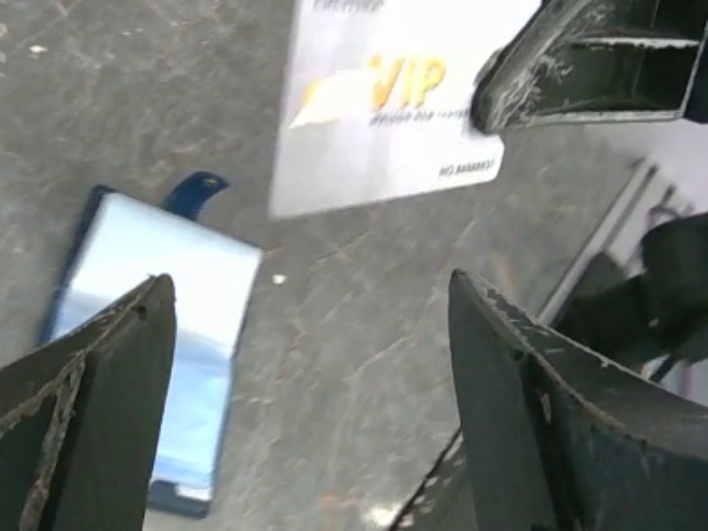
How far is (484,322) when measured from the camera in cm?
12.1

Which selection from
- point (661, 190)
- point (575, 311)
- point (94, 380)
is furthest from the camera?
point (661, 190)

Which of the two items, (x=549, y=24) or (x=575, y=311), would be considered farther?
(x=575, y=311)

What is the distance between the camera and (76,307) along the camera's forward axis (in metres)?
0.355

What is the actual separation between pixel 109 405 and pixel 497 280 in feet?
1.601

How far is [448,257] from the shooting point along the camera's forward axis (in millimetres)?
545

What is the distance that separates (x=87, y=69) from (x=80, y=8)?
0.050 metres

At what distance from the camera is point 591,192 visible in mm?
707

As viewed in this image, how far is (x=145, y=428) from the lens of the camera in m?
0.122

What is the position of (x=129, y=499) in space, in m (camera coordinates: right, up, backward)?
(-0.036, -0.037, -0.113)

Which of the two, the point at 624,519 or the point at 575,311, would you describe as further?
the point at 575,311

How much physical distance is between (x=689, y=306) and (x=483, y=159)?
1.123 feet

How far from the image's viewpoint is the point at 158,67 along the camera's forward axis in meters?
0.457

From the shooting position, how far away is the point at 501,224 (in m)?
0.600

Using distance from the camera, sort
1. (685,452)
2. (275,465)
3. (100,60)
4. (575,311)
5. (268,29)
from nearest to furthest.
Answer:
(685,452) → (275,465) → (100,60) → (268,29) → (575,311)

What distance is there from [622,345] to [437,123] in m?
0.417

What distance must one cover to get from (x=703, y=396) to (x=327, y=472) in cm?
41.3

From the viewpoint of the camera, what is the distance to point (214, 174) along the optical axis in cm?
45.0

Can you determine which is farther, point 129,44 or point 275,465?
point 129,44

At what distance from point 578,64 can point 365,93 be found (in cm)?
7.9

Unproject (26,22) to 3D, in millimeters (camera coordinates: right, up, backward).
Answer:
(-202, 149, -413)

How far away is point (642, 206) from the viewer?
748 millimetres

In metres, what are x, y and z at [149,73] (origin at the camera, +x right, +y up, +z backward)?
(-0.135, 0.127, -0.451)
